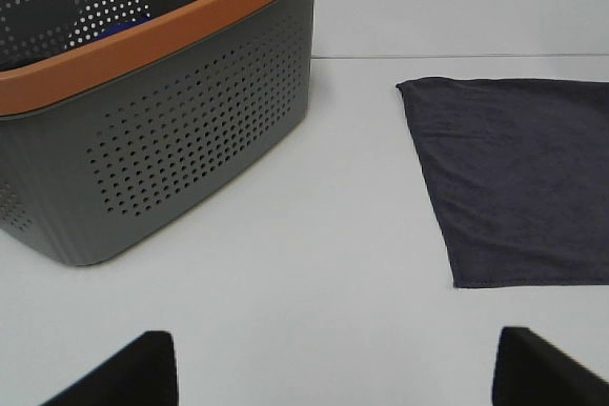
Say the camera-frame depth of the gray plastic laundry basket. 15.0 in
